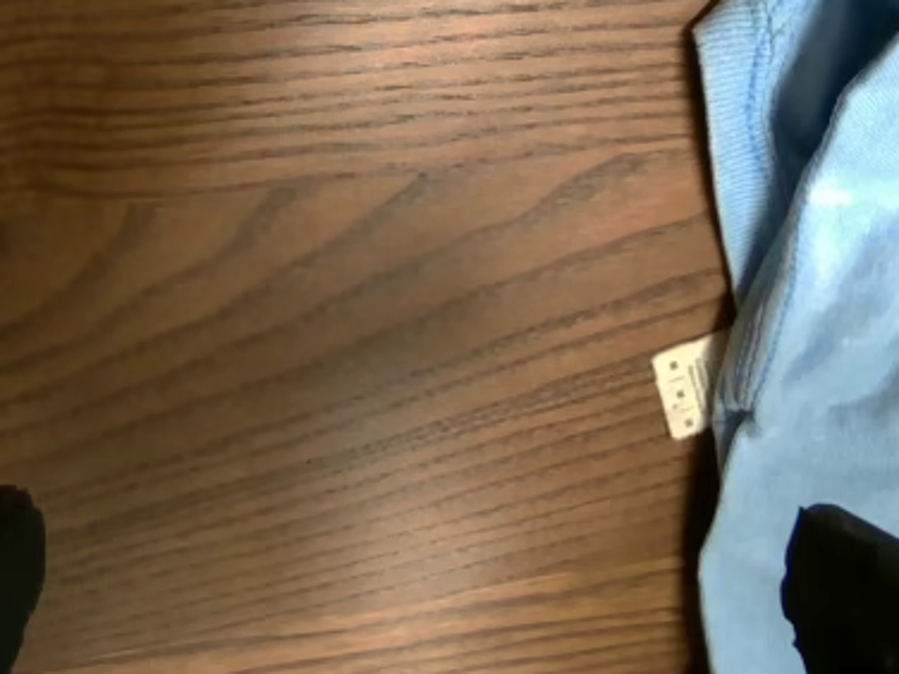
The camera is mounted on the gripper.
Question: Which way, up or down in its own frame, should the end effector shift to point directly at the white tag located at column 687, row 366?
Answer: down

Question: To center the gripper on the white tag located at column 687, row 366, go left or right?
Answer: right

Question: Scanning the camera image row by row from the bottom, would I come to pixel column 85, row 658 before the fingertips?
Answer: yes

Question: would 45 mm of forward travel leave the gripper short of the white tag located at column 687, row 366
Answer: yes

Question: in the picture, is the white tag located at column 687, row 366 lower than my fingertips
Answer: no

